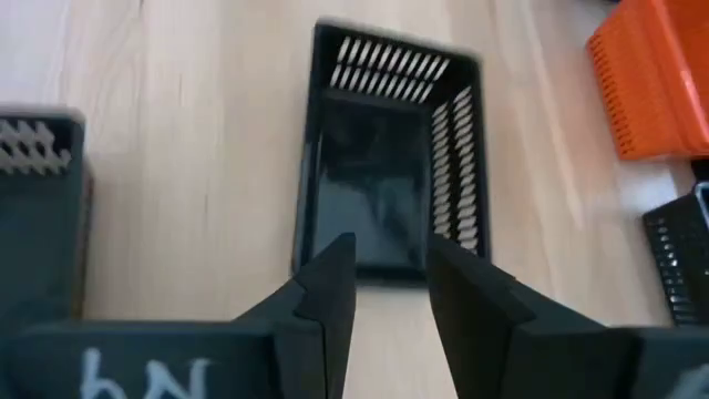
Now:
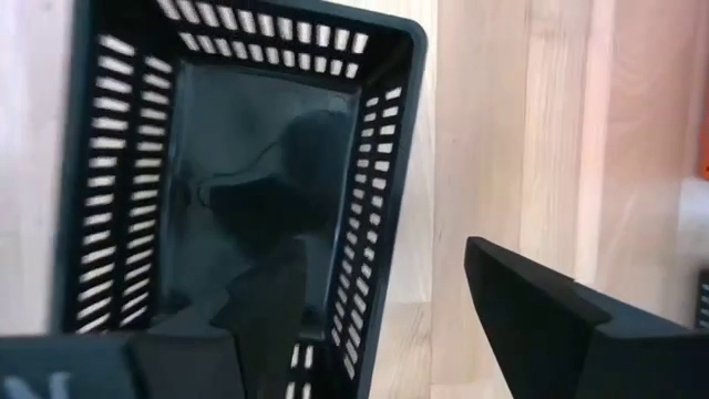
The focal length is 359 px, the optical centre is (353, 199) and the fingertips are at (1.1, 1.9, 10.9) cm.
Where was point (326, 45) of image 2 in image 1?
[419, 74]
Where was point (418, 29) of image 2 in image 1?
[479, 55]
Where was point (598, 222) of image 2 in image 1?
[576, 187]
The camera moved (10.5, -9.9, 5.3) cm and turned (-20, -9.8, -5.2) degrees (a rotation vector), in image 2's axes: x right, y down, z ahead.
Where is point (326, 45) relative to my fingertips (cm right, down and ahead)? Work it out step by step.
In image 1: (419, 74)
Lens distortion: small
Without the rotation = (419, 74) rotated by (20, 9.8, 5.2) degrees = (530, -95)
Shift in x = 530 - 326 = 204 px
Pixels from centre = 530 - 353 = 177 px
Depth = (focal length * move right - pixels from centre * move ahead) / shift = (359 * 10.5 - 177 * 5.3) / 204 = (3769.5 - 938.1) / 204 = 2831.4 / 204 = 13.9 cm
Right of the camera = (x - centre x) * depth / focal length = (326 - 353) * 13.9 / 359 = -1.0 cm
Down from the camera = (y - centre y) * depth / focal length = (45 - 199) * 13.9 / 359 = -6.0 cm
Offset = (right, down, depth) - fingertips = (-1.0, -6.0, 13.9) - (1.1, 1.9, 10.9) = (-2.1, -7.9, 3.0) cm
Between the fingers? no
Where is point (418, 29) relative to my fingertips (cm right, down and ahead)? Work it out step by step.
In image 1: (479, 55)
Lens distortion: small
Without the rotation = (479, 55) rotated by (20, 9.8, 5.2) degrees = (622, -127)
Shift in x = 622 - 418 = 204 px
Pixels from centre = 622 - 353 = 269 px
Depth = (focal length * move right - pixels from centre * move ahead) / shift = (359 * 10.5 - 269 * 5.3) / 204 = (3769.5 - 1425.7) / 204 = 2343.8 / 204 = 11.5 cm
Right of the camera = (x - centre x) * depth / focal length = (418 - 353) * 11.5 / 359 = 2.1 cm
Down from the camera = (y - centre y) * depth / focal length = (29 - 199) * 11.5 / 359 = -5.4 cm
Offset = (right, down, depth) - fingertips = (2.1, -5.4, 11.5) - (1.1, 1.9, 10.9) = (1.0, -7.3, 0.6) cm
Between the fingers? no
